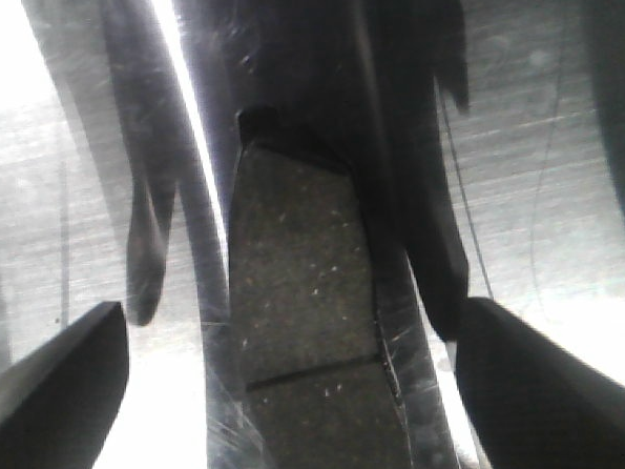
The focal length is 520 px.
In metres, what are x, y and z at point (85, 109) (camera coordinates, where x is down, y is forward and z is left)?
(-0.030, 0.122, 0.054)

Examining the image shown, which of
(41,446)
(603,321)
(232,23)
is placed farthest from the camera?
(603,321)

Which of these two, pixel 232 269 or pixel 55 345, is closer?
pixel 55 345

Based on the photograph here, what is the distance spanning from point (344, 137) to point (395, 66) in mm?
20

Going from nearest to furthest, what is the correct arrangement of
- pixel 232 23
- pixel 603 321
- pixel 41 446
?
pixel 41 446, pixel 232 23, pixel 603 321

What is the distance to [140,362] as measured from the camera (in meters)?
0.141

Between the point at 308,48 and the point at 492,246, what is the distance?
0.218ft

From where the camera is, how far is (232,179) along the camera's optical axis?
0.125 meters

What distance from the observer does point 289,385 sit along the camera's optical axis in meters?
0.125

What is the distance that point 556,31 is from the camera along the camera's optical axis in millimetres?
118

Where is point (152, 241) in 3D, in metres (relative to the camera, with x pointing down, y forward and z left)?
(0.002, 0.132, 0.041)

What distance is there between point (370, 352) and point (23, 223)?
3.61 inches

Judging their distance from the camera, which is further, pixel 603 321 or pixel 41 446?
pixel 603 321

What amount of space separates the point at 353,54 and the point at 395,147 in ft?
0.079

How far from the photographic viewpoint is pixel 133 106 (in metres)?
0.122

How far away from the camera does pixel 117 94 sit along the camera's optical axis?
0.398 feet

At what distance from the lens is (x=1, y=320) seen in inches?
5.45

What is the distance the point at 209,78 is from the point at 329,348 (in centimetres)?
6.9

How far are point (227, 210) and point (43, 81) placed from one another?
0.053 m

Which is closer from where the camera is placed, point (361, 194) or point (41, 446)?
point (41, 446)

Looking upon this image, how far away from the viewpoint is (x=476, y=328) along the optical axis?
114mm

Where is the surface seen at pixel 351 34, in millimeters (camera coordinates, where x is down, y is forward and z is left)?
(-46, 117, -9)

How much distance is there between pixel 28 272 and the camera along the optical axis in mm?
134
